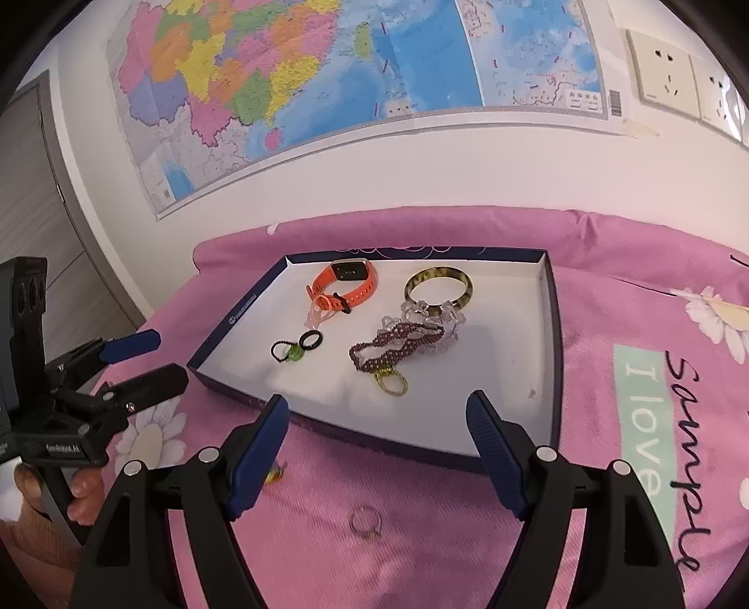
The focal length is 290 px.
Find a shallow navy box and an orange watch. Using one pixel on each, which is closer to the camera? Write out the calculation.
Shallow navy box: pixel (505, 352), depth: about 19.1 cm
Orange watch: pixel (357, 269), depth: about 29.4 cm
Compare the depths: 19.1 < 29.4
Closer: shallow navy box
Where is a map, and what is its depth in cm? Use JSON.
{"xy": [232, 115], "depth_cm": 30.8}
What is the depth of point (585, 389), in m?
0.151
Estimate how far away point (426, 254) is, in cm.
26.9
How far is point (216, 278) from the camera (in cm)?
45.8
